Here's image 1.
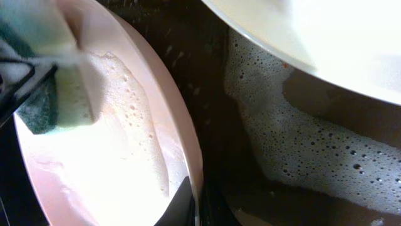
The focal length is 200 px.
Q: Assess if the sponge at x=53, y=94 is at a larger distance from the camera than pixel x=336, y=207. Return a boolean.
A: True
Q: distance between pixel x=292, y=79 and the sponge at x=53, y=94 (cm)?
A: 14.4 cm.
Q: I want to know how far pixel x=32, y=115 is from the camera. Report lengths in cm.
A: 13.3 cm.
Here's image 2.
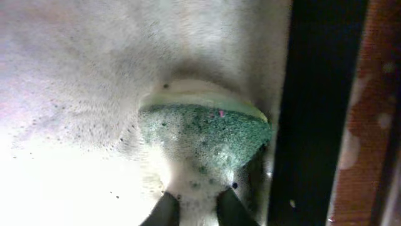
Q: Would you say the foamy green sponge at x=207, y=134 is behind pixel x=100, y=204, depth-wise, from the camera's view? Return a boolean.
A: False
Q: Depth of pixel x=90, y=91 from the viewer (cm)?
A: 10.3 cm.
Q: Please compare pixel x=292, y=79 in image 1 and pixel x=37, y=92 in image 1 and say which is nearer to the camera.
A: Pixel x=292, y=79 in image 1.
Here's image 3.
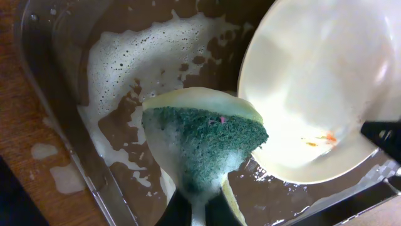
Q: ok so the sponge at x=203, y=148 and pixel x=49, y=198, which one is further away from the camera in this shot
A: Pixel x=49, y=198.
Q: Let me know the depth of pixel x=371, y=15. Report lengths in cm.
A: 18.4 cm.
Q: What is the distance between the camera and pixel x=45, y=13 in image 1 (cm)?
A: 11.1 cm.
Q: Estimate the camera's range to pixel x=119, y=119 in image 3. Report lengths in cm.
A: 15.7 cm.
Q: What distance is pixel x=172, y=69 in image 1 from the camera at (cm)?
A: 9.6 cm.
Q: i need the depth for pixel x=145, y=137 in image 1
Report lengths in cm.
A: 11.4 cm.
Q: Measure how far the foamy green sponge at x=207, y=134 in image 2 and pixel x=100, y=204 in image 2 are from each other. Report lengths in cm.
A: 8.0 cm.
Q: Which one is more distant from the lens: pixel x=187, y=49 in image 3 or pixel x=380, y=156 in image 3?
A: Pixel x=380, y=156 in image 3.
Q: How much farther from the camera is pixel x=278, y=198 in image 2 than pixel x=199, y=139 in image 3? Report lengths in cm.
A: 4.0 cm.
